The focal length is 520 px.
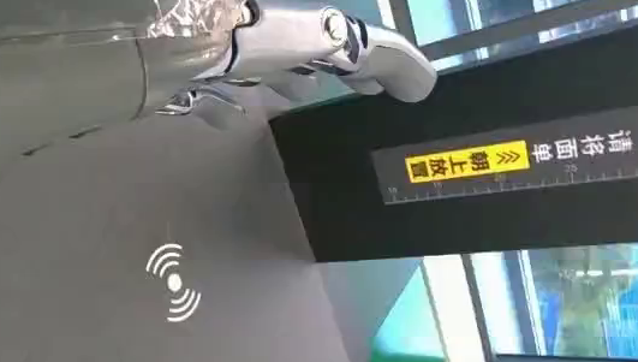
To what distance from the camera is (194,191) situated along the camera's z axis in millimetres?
376

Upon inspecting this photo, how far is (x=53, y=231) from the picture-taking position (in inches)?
10.88

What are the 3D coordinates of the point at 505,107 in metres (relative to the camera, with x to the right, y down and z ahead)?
(0.131, -0.051, 0.369)

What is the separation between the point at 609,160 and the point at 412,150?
0.137 m

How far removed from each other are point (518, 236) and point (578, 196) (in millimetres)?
54

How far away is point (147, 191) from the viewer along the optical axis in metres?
0.338

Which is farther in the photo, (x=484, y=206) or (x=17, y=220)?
(x=484, y=206)

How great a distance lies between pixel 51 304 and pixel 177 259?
0.097m

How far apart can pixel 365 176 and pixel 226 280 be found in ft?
0.479

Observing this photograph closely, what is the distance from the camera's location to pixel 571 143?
356 millimetres

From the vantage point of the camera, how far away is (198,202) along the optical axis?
38.0cm

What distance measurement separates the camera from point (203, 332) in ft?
1.198

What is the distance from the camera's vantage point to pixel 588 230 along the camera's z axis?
37.0 centimetres

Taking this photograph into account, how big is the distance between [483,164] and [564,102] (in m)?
0.069

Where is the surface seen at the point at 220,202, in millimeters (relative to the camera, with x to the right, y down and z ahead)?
(-77, 17, 401)

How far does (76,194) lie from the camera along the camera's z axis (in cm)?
29.2

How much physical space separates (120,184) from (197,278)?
90 millimetres

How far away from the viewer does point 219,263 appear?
0.390m

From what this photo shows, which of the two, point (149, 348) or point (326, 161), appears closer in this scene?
point (149, 348)

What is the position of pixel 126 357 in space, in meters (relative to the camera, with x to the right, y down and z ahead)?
(-0.119, 0.109, 0.307)
